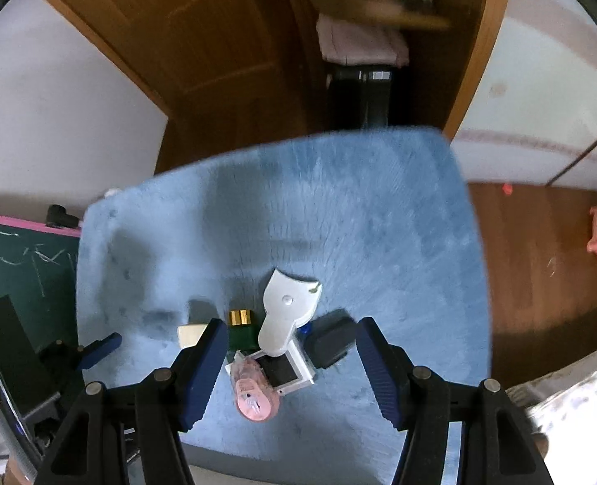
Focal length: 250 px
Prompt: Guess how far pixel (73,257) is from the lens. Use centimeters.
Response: I'd say 44.0 cm.

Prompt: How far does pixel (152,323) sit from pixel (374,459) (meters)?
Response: Close to 0.329 m.

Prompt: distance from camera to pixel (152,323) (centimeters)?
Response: Its depth is about 29.1 cm.

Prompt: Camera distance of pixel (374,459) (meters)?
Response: 0.200 m, roughly.

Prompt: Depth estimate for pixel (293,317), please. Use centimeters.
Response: Close to 23.0 cm.

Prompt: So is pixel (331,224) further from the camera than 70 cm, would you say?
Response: No.

